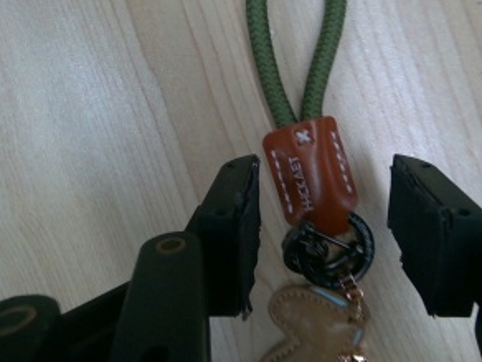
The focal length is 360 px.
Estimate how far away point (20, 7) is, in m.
0.128
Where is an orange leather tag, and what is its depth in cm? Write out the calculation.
Pixel: (309, 164)
Opposite edges: (296, 125), (330, 235)
Apparent size = √((330 - 296)² + (235 - 125)²) = 115 px
Physical size ≈ 3.8 cm
Depth = focal length × physical size / apparent size = 360 × 3.8 / 115 = 11.9 cm
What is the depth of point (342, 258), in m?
0.121
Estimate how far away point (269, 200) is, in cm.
12.8
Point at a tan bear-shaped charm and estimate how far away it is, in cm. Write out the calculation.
Pixel: (309, 309)
Opposite edges: (276, 323), (363, 323)
Apparent size = 363 - 276 = 87 px
Physical size ≈ 3.1 cm
Depth = focal length × physical size / apparent size = 360 × 3.1 / 87 = 12.8 cm
